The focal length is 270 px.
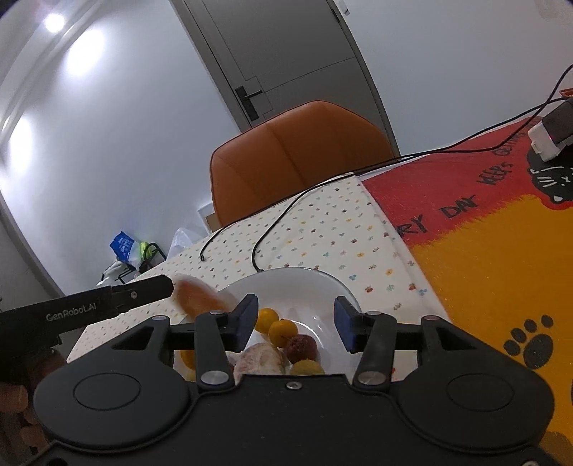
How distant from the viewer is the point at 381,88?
1.35 m

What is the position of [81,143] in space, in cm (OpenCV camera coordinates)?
(-161.5, -71.4, 145.9)

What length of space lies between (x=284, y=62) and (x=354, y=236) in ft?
4.82

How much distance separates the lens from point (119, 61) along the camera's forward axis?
1.23 meters

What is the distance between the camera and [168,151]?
157.0 cm

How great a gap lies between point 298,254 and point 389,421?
0.992ft

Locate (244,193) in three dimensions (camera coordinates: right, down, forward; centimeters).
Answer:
(-11.4, -10.1, 60.4)

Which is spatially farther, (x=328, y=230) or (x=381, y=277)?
(x=328, y=230)

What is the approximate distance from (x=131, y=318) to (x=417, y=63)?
4.123 feet

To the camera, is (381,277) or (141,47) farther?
(141,47)

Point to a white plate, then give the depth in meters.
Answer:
(322, 277), 0.223 meters

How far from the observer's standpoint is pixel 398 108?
50.93 inches

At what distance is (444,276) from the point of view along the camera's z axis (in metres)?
0.21

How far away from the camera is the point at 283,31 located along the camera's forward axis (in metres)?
1.25

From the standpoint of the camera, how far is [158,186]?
1.67 m

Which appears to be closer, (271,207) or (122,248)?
(271,207)

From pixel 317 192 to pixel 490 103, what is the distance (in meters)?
0.64

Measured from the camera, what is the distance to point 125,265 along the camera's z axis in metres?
1.79
